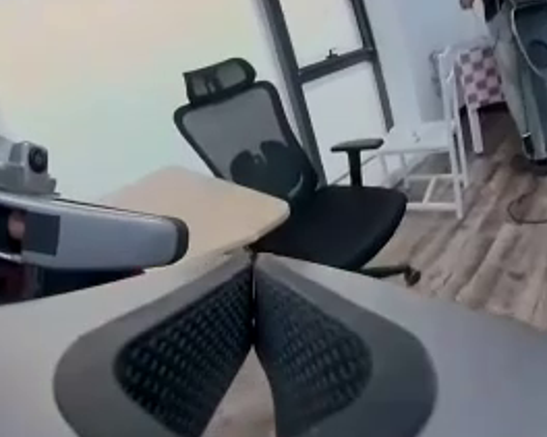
The 3D distance between point (450, 139) and point (380, 69) comes to 1.17 metres.
The 3D distance between point (508, 143) and point (332, 46) comes to 1.52 metres.
The 3D distance between point (373, 42) and point (353, 172) comes to 1.52 metres.
Of point (508, 143) and point (450, 139), the one farther from the camera is point (508, 143).
